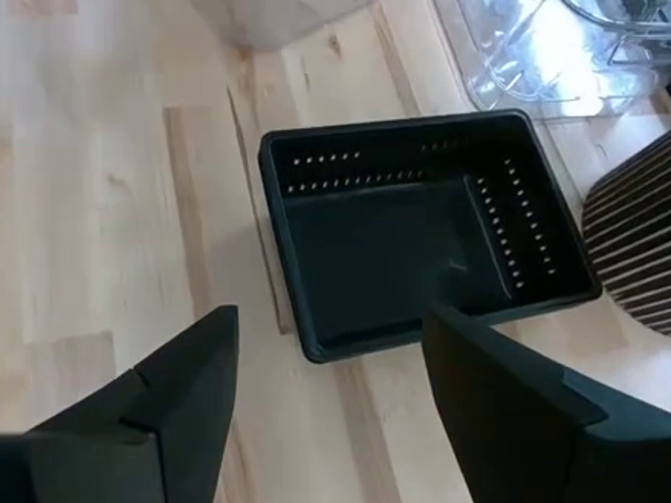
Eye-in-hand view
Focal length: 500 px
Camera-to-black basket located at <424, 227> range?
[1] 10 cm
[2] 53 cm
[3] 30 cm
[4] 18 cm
[3]
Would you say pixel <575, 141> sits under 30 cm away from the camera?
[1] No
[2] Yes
[1]
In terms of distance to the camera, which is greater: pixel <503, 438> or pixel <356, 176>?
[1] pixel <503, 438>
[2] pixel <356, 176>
[2]
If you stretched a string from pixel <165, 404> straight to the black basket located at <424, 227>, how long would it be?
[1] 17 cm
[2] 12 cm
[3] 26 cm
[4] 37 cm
[3]
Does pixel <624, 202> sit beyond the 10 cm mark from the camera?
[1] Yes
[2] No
[1]
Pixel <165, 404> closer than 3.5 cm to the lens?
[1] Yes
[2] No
[2]
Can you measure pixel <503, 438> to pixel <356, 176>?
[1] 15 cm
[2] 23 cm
[2]
